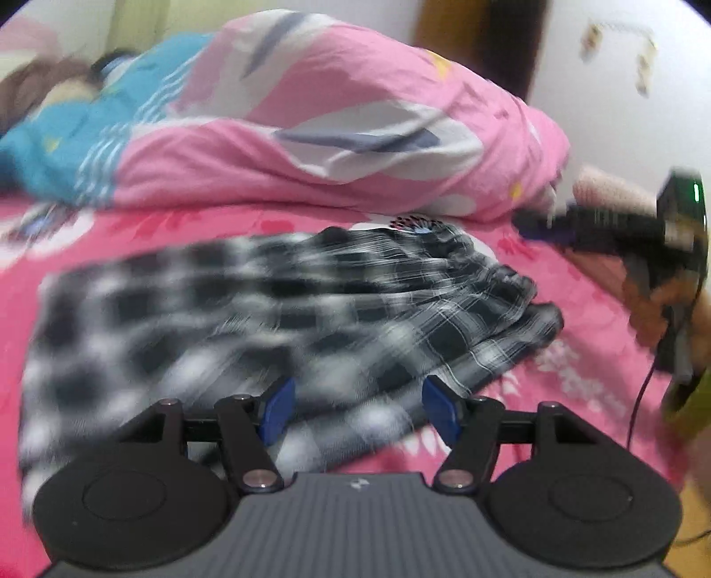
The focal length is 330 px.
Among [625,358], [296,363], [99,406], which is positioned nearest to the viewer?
[99,406]

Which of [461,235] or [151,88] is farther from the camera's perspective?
[151,88]

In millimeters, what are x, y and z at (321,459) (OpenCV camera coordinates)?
(-19, 84, 165)

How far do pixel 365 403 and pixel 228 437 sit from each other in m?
0.136

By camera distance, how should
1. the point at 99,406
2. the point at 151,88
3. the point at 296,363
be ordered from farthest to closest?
1. the point at 151,88
2. the point at 296,363
3. the point at 99,406

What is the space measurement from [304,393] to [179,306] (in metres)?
0.121

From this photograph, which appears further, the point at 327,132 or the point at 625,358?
the point at 327,132

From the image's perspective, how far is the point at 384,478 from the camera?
0.062 metres

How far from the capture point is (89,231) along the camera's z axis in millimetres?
322

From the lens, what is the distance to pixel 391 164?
446mm

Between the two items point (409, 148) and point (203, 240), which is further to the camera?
point (409, 148)

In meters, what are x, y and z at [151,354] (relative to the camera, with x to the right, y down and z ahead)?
(-0.132, 0.032, 0.181)

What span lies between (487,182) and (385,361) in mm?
448

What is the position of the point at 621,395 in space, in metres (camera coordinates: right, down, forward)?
(0.282, 0.099, 0.261)

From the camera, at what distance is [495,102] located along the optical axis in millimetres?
597

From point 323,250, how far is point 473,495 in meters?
0.289

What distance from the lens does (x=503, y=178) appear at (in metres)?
0.549

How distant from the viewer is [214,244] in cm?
30.7

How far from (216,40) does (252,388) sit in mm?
611

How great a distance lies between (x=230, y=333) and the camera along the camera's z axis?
212 millimetres

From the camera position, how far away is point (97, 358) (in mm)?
165

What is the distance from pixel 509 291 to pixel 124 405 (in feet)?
1.135

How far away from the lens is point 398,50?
0.432 metres
